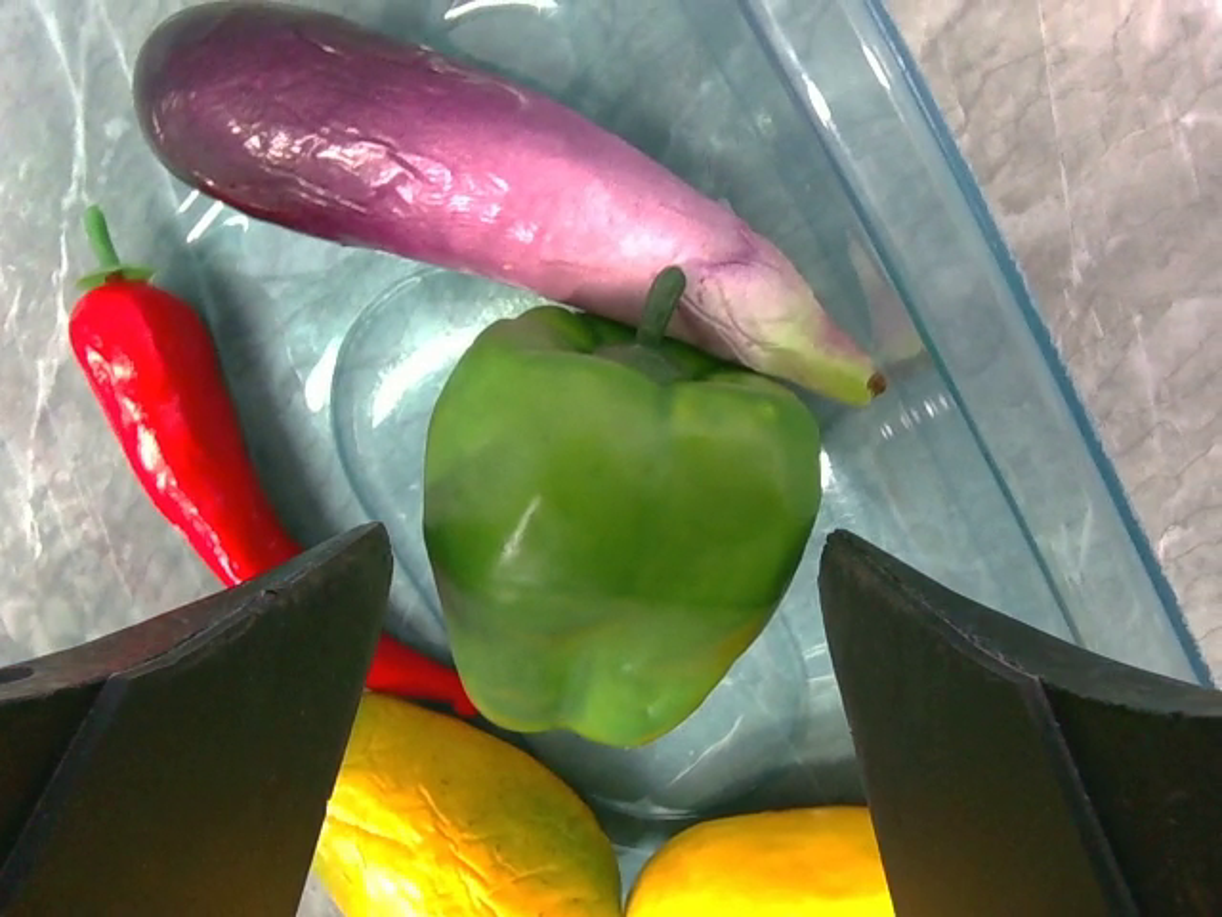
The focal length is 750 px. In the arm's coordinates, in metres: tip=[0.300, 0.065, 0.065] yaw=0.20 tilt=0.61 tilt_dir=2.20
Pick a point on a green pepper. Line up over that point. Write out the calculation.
Green pepper: pixel (621, 482)
Spot straight below the gripper: (598, 547)
Offset right in the image ≈ 0.012 m
Offset up in the image ≈ 0.023 m
Image right, in the arm's axes = (cos(yaw), sin(yaw)) = (cos(0.20), sin(0.20)) = (0.980, 0.199)
Image up, in the arm's axes = (-sin(yaw), cos(yaw)) = (-0.199, 0.980)
Move = offset right · image right + offset up · image up = 0.012 · (0.980, 0.199) + 0.023 · (-0.199, 0.980) = (0.007, 0.025) m
Target = tip + move = (0.300, 0.065) + (0.007, 0.025) = (0.307, 0.090) m
Distance to move = √(0.007² + 0.025²) = 0.026 m
Lined up before the move (within 0.02 m)? 0.026 ≥ 0.02, so no
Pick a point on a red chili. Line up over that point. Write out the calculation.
Red chili: pixel (142, 344)
Spot straight below the gripper: (598, 547)
Offset right in the image ≈ -0.136 m
Offset up in the image ≈ 0.030 m
Image right, in the arm's axes = (cos(yaw), sin(yaw)) = (cos(0.20), sin(0.20)) = (0.980, 0.199)
Image up, in the arm's axes = (-sin(yaw), cos(yaw)) = (-0.199, 0.980)
Move = offset right · image right + offset up · image up = -0.136 · (0.980, 0.199) + 0.030 · (-0.199, 0.980) = (-0.139, 0.002) m
Target = tip + move = (0.300, 0.065) + (-0.139, 0.002) = (0.161, 0.067) m
Distance to move = √((-0.139)² + 0.002²) = 0.139 m
Lined up before the move (within 0.02 m)? 0.139 ≥ 0.02, so no
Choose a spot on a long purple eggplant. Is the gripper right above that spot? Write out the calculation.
Long purple eggplant: pixel (329, 128)
Spot straight below the gripper: (598, 547)
Offset right in the image ≈ -0.055 m
Offset up in the image ≈ 0.079 m
Image right, in the arm's axes = (cos(yaw), sin(yaw)) = (cos(0.20), sin(0.20)) = (0.980, 0.199)
Image up, in the arm's axes = (-sin(yaw), cos(yaw)) = (-0.199, 0.980)
Move = offset right · image right + offset up · image up = -0.055 · (0.980, 0.199) + 0.079 · (-0.199, 0.980) = (-0.070, 0.066) m
Target = tip + move = (0.300, 0.065) + (-0.070, 0.066) = (0.230, 0.131) m
Distance to move = √((-0.070)² + 0.066²) = 0.096 m
Lined up (within 0.02 m)? 0.096 ≥ 0.02, so no
